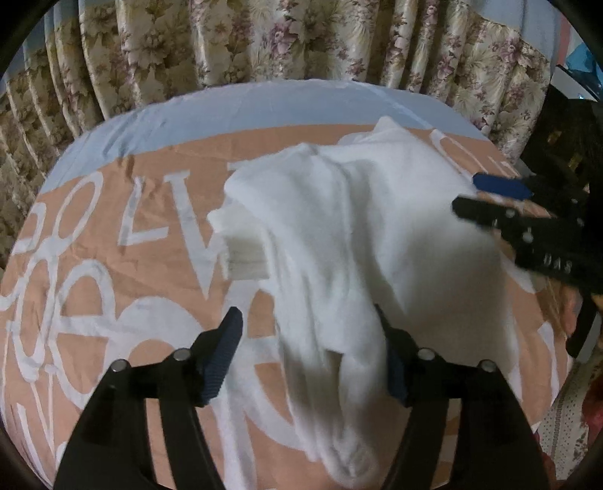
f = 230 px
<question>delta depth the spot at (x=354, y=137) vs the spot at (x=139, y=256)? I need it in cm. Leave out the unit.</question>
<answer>12.2</answer>
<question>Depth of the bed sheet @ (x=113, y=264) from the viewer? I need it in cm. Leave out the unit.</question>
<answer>16.8</answer>
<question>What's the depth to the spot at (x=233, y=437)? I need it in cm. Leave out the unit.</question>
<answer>10.6</answer>
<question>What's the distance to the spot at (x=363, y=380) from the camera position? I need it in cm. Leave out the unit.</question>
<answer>9.2</answer>
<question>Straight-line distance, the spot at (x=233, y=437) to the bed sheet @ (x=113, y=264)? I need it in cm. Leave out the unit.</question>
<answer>18.3</answer>
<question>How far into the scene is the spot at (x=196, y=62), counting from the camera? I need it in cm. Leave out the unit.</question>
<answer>47.6</answer>
